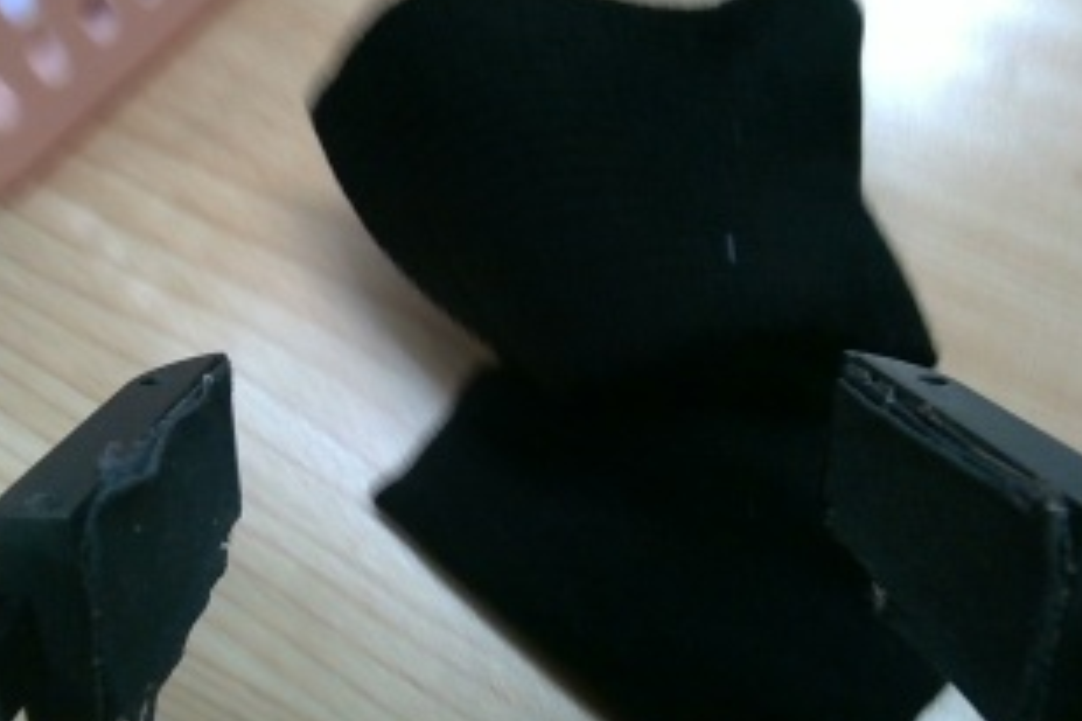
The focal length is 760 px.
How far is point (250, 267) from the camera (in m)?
0.164
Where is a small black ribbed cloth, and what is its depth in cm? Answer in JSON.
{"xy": [597, 148], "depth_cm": 13.1}
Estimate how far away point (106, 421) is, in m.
0.078
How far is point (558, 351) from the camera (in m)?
0.134
